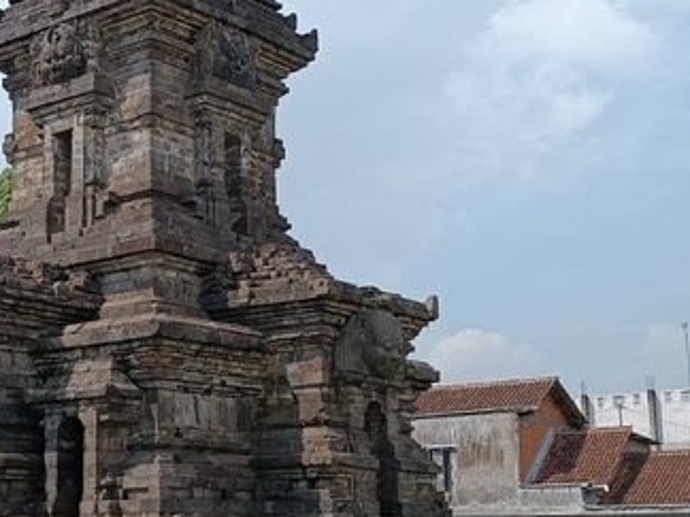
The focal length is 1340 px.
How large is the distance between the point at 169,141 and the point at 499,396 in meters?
22.7

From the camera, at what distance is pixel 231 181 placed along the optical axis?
72.8ft

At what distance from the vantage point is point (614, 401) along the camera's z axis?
60.5 m

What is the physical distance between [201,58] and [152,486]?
7619 millimetres

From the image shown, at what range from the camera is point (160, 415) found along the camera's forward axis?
705 inches

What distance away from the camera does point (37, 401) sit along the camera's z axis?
18243mm

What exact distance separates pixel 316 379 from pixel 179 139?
187 inches

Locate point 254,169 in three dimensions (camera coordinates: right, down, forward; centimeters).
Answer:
(-153, -151, 2257)

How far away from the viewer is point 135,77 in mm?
21000

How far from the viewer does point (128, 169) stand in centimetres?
2063

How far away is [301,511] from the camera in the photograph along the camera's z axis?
18361 mm

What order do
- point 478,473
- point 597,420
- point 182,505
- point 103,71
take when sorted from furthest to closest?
point 597,420, point 478,473, point 103,71, point 182,505

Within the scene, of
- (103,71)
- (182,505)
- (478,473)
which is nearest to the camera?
(182,505)

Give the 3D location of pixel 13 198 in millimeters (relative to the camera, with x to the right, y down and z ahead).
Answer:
(-5530, -1009, 21968)

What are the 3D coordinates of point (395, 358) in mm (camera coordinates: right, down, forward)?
(709, 1442, 19388)

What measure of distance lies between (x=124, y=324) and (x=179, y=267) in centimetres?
189

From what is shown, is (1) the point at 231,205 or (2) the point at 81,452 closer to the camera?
(2) the point at 81,452

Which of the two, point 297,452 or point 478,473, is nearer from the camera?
point 297,452

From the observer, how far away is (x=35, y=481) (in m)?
18.1

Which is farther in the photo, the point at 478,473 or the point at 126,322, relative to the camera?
the point at 478,473

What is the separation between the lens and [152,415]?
17911 mm

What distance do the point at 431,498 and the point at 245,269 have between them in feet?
15.0

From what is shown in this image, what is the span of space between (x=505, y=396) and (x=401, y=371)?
22.0 m
